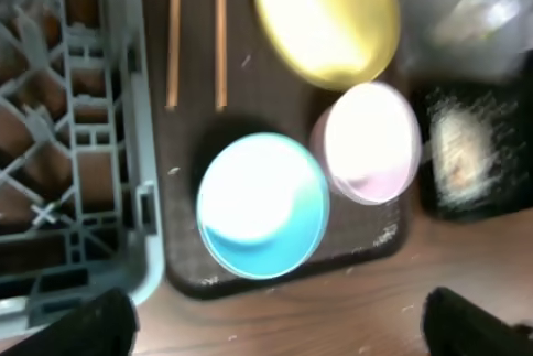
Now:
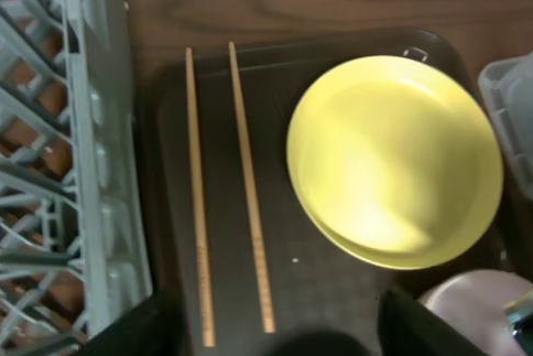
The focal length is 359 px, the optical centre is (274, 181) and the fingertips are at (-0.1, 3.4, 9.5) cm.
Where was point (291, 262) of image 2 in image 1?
[242, 64]
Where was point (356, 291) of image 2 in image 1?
[286, 98]
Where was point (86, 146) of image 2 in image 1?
out of view
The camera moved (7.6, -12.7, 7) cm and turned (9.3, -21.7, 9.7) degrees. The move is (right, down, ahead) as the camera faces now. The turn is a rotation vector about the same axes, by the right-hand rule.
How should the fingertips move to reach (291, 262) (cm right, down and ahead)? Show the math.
In image 1: (242, 64)
Lens distortion: small
With the camera's turn undone = (242, 64) rotated by (-9.3, 21.7, -9.7) degrees = (365, 119)
Disparity in y = 119 − 262 = -143 px
Pixels from centre = 119 − 181 = -62 px
Depth = (focal length × move down − pixels from centre × move ahead) ÷ disparity = (359 × (-12.7) − (-62) × 7) ÷ (-143) = (-4559.3 − (-434)) ÷ (-143) = -4125.3 ÷ (-143) = 28.8 cm
Right of the camera = (x − centre x) × depth ÷ focal length = (291 − 274) × 28.8 ÷ 359 = 1.4 cm
Down from the camera = (y − centre y) × depth ÷ focal length = (262 − 181) × 28.8 ÷ 359 = 6.5 cm
Offset = (right, down, depth) − fingertips = (1.4, 6.5, 28.8) − (-0.1, 3.4, 9.5) = (1.5, 3.1, 19.3) cm
Between the fingers? no
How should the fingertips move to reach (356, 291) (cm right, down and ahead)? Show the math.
In image 1: (286, 98)
Lens distortion: small
With the camera's turn undone = (286, 98) rotated by (-9.3, 21.7, -9.7) degrees = (418, 141)
Disparity in y = 141 − 291 = -150 px
Pixels from centre = 141 − 181 = -40 px
Depth = (focal length × move down − pixels from centre × move ahead) ÷ disparity = (359 × (-12.7) − (-40) × 7) ÷ (-150) = (-4559.3 − (-280)) ÷ (-150) = -4279.3 ÷ (-150) = 28.5 cm
Right of the camera = (x − centre x) × depth ÷ focal length = (356 − 274) × 28.5 ÷ 359 = 6.5 cm
Down from the camera = (y − centre y) × depth ÷ focal length = (291 − 181) × 28.5 ÷ 359 = 8.7 cm
Offset = (right, down, depth) − fingertips = (6.5, 8.7, 28.5) − (-0.1, 3.4, 9.5) = (6.6, 5.3, 19.0) cm
Between the fingers? no
